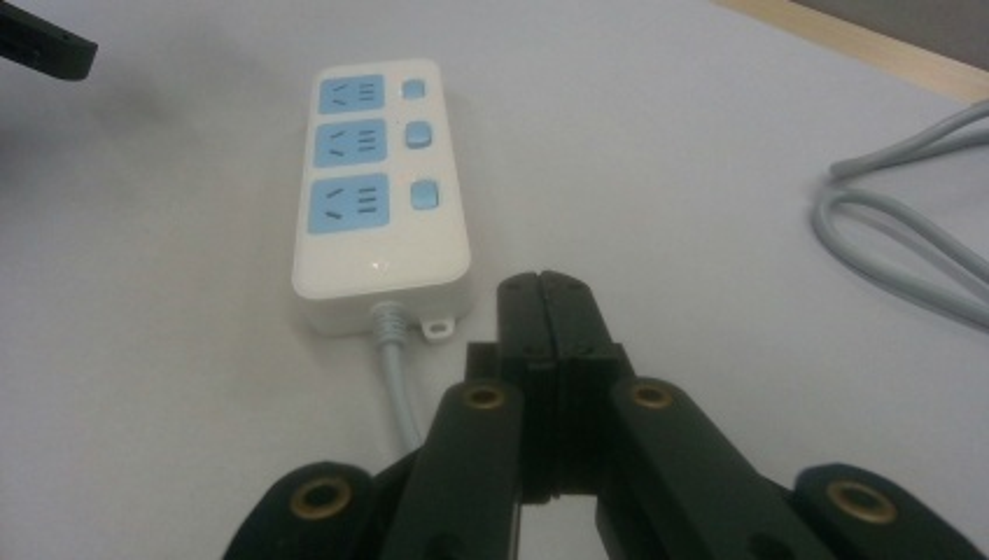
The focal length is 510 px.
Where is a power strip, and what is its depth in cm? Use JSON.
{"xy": [383, 248], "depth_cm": 20.6}
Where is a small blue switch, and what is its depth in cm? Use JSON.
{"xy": [416, 129], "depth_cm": 24.9}
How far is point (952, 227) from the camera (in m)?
0.251
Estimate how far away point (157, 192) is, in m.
0.268
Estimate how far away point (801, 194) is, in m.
0.265
